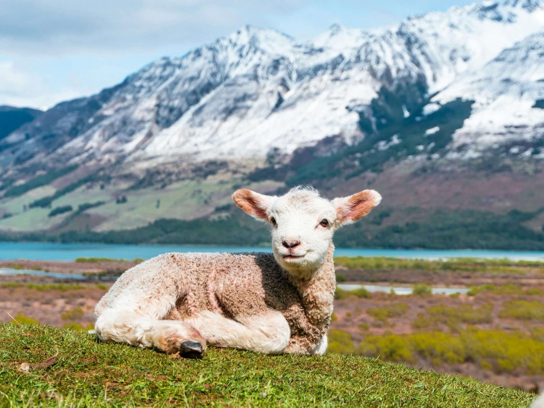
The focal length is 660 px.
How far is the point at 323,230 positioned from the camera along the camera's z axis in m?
9.61

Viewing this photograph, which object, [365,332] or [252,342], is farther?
[365,332]

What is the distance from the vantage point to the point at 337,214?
406 inches

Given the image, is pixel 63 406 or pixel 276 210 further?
pixel 276 210

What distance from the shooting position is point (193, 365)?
24.1 ft

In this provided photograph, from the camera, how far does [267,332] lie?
8.98 meters

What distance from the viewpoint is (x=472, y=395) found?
8179 mm

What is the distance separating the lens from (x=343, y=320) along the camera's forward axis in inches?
1938

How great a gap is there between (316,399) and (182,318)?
3372 millimetres

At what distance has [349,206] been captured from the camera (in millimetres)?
10501

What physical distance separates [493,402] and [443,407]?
1.30 meters

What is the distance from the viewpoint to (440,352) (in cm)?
3215

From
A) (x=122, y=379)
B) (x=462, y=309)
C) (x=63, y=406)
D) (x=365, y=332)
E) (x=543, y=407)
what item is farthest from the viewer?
(x=462, y=309)

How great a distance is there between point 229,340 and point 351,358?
2.06 m

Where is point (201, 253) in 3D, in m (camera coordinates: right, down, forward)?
(-1.12, 0.79, 10.50)

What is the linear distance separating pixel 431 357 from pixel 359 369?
79.0 ft

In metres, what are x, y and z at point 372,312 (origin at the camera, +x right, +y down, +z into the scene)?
(8.03, 8.68, 52.56)

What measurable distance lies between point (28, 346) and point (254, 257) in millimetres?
3778

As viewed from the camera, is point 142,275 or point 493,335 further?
point 493,335

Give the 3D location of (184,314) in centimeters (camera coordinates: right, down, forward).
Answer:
(-125, 158, 938)

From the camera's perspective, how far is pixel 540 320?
161 ft

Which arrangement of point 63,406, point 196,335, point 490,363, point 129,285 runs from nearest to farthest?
point 63,406 < point 196,335 < point 129,285 < point 490,363

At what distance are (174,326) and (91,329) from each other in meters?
3.40
